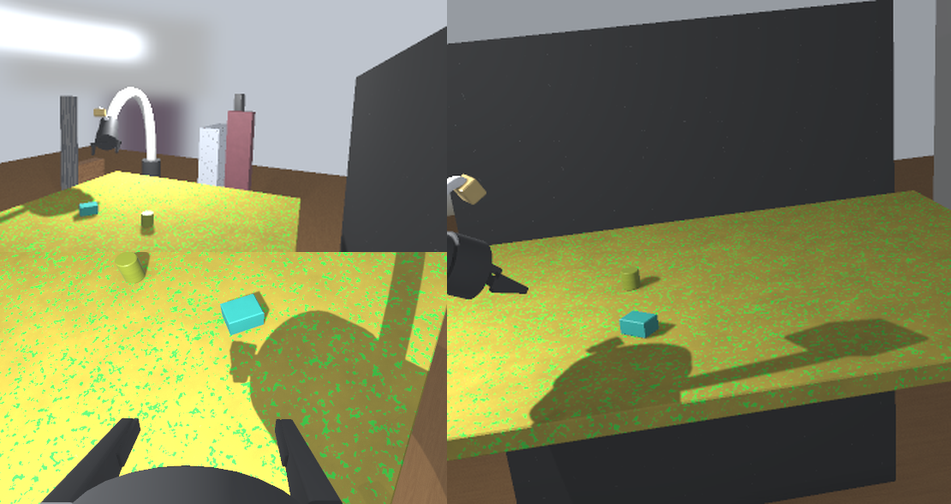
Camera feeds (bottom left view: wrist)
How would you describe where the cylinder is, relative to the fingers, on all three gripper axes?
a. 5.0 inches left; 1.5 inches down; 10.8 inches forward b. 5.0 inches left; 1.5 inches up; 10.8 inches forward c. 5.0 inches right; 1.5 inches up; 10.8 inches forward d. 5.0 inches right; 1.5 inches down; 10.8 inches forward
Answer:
b. 5.0 inches left; 1.5 inches up; 10.8 inches forward
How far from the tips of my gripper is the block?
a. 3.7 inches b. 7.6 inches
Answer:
b. 7.6 inches
